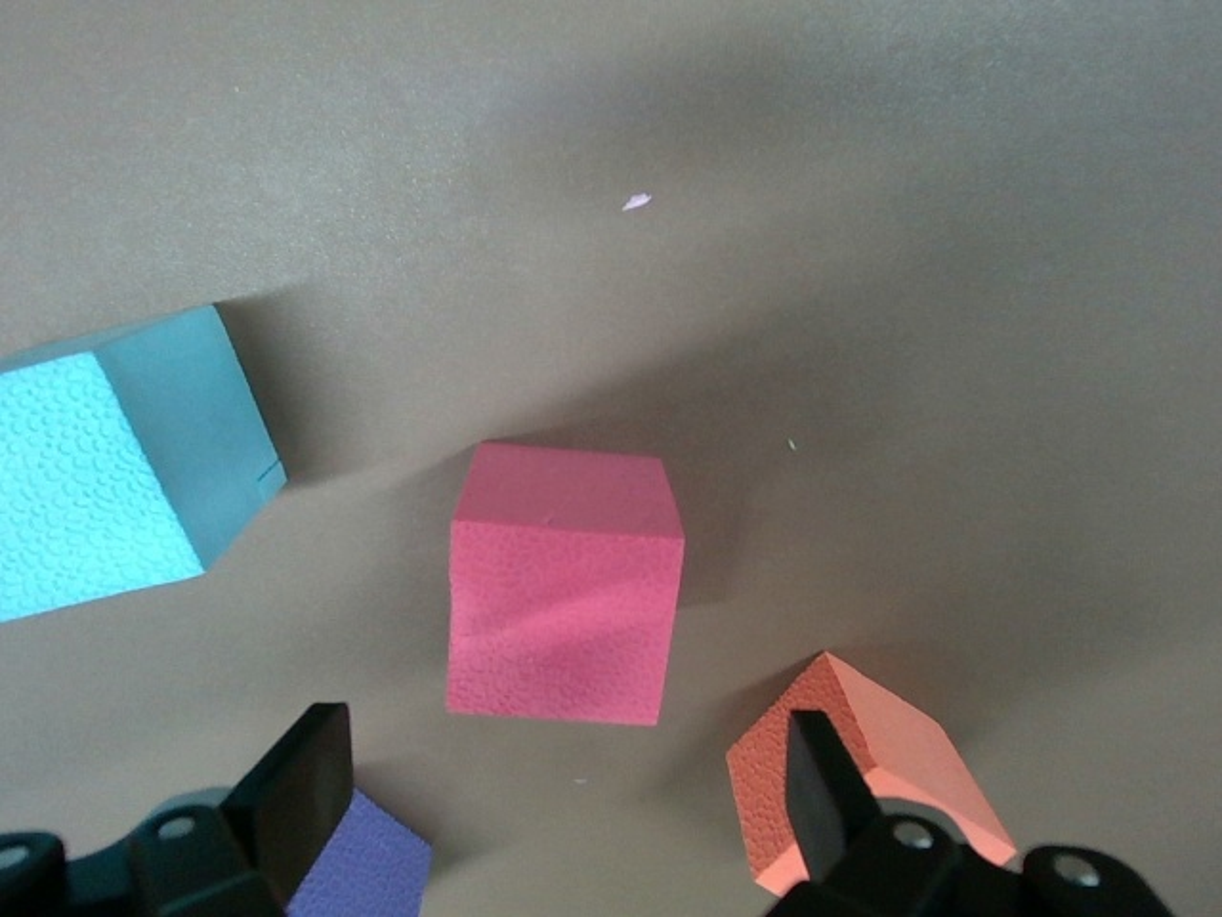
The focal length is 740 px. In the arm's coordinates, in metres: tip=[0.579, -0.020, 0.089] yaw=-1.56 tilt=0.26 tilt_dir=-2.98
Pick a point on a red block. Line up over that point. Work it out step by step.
Red block: pixel (562, 610)
Where the gripper would land: (572, 650)
Offset right in the image ≈ -0.003 m
Offset up in the image ≈ 0.013 m
Image right, in the arm's axes = (cos(yaw), sin(yaw)) = (cos(-1.56), sin(-1.56)) = (0.011, -1.000)
Image up, in the arm's axes = (-sin(yaw), cos(yaw)) = (1.000, 0.011)
Move = offset right · image right + offset up · image up = -0.003 · (0.011, -1.000) + 0.013 · (1.000, 0.011) = (0.013, 0.003) m
Target = tip + move = (0.579, -0.020) + (0.013, 0.003) = (0.592, -0.017) m
Length of the move = √(0.013² + 0.003²) = 0.013 m
Lined up already (within 0.02 m)? 0.013 < 0.02, so yes
